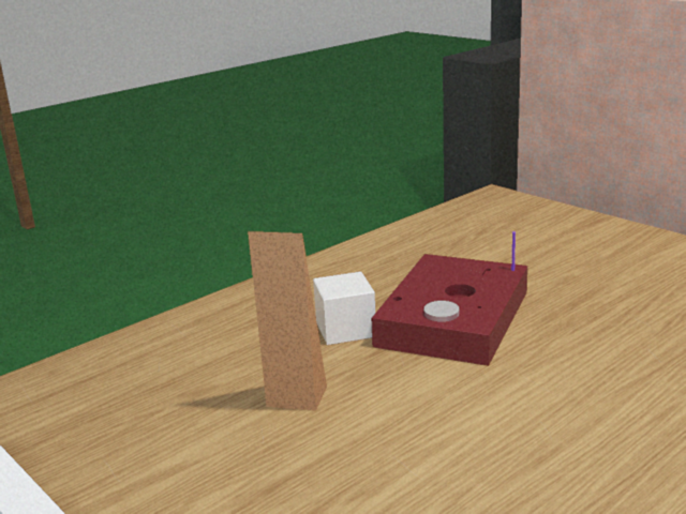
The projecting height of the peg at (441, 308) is 6 mm.
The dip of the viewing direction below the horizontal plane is 23°.
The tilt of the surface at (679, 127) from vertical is 0°.
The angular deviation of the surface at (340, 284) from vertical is 90°.
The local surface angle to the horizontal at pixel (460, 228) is 0°.
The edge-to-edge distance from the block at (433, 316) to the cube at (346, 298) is 4 mm.
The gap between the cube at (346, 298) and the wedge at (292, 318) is 88 mm.
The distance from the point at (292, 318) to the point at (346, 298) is 156 mm.
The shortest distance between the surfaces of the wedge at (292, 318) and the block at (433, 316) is 96 mm.
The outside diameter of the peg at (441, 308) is 40 mm.
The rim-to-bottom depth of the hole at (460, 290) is 15 mm.
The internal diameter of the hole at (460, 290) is 37 mm.
